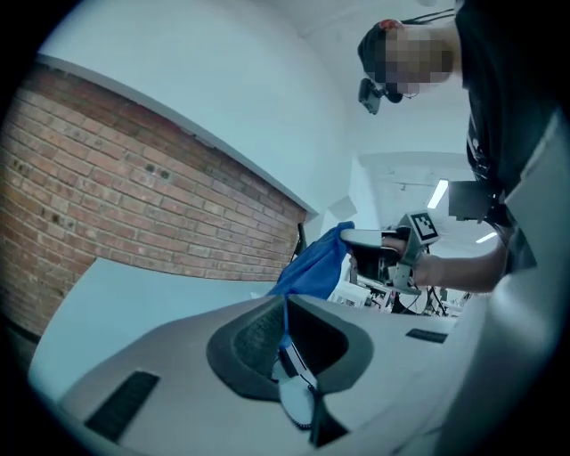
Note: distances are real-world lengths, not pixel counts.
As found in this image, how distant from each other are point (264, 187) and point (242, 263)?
20.57 inches

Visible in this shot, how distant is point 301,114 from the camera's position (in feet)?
2.72

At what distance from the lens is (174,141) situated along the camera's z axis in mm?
454

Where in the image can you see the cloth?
(313, 265)

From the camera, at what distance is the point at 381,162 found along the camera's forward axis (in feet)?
3.88

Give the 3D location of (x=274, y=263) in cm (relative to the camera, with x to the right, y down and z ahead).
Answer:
(-8.3, 29.6, 104.6)

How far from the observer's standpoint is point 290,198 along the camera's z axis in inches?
39.27

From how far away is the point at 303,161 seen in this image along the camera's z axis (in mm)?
903

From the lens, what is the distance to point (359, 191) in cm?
126.9

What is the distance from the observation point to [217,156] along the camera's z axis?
62.2cm

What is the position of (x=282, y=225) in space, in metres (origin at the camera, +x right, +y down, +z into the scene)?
(-0.019, -0.003, 1.051)

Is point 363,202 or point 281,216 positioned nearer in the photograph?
point 281,216

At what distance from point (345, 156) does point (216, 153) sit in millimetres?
1158

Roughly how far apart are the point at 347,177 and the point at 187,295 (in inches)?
53.85

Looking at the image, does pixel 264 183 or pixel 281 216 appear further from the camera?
pixel 281 216

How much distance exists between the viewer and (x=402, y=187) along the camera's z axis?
104.18 inches

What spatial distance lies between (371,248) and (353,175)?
1.16 metres

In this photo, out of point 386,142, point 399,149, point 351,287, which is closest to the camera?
point 399,149
